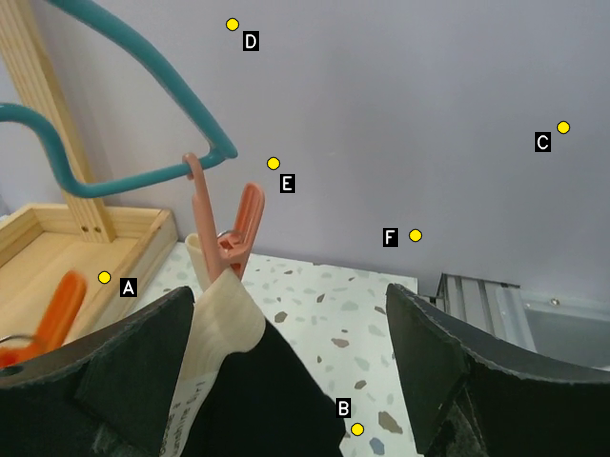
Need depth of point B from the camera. 34.2 centimeters.
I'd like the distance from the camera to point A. 50.5 centimeters.
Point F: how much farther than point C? 11.5 centimeters.
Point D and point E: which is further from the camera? Point E.
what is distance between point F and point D 32.9 centimeters.
